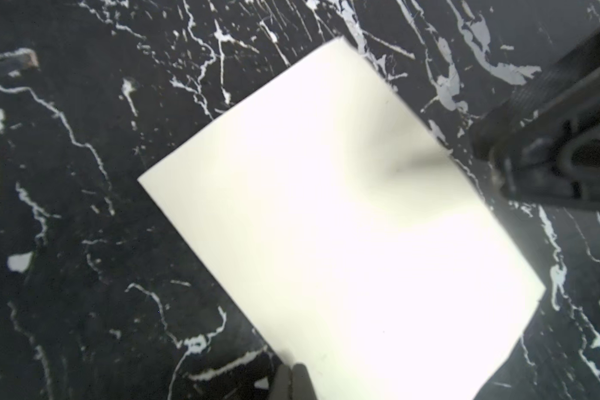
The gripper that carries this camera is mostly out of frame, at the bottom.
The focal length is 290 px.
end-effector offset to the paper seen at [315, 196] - right by 0.8 cm; up by 4.4 cm; forward by 4.3 cm
